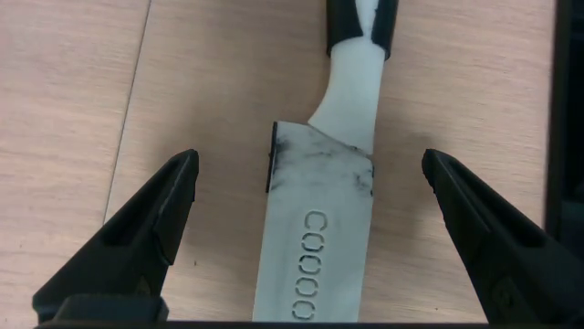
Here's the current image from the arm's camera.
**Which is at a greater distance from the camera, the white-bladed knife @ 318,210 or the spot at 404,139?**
spot at 404,139

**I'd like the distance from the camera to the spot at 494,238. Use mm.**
83

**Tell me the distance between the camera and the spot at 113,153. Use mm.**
145

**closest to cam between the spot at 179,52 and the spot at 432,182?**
spot at 432,182

